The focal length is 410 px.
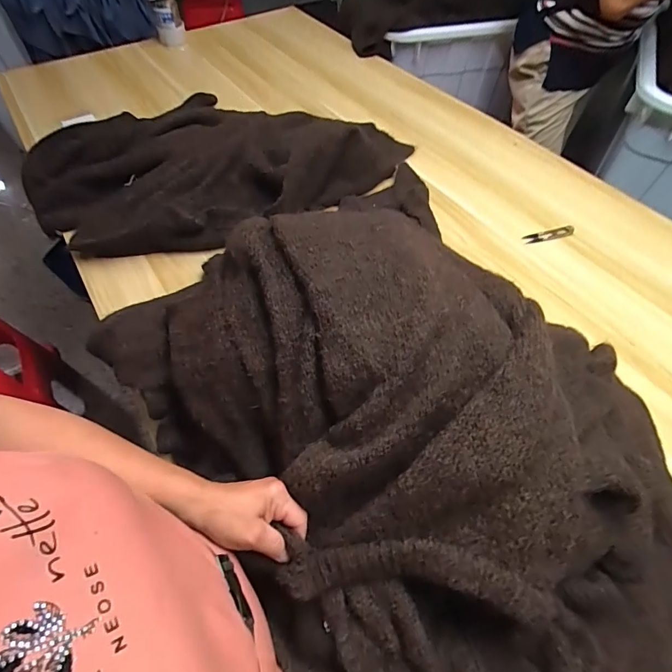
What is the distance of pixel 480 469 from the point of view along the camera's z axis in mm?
354

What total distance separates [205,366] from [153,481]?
0.151m

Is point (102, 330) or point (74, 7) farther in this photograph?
point (74, 7)

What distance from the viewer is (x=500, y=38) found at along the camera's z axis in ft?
4.407

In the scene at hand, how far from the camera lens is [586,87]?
42.99 inches

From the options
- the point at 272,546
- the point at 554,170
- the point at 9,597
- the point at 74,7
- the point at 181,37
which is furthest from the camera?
the point at 74,7

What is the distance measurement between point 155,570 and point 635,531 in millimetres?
458

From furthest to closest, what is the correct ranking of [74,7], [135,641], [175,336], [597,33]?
[74,7] → [597,33] → [175,336] → [135,641]

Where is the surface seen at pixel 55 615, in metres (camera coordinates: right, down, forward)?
(-0.129, 0.129, 0.190)

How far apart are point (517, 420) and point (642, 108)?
1.050 meters

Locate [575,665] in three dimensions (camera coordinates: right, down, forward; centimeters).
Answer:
(21.9, 30.0, 37.6)

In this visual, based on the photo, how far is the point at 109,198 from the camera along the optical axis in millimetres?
794

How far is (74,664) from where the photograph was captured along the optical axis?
0.601ft

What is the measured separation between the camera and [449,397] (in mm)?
375

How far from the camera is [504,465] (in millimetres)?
348

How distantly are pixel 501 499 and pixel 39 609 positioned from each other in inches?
12.45

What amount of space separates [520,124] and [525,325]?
3.497 feet

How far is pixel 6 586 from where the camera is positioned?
18.4 centimetres

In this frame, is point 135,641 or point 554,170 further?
point 554,170

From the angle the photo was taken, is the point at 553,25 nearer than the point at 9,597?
No

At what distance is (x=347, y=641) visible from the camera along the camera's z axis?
0.362 meters

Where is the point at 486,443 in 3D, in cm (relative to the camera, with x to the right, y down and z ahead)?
(13.2, 9.4, 35.7)

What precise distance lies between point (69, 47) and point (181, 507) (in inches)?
65.03
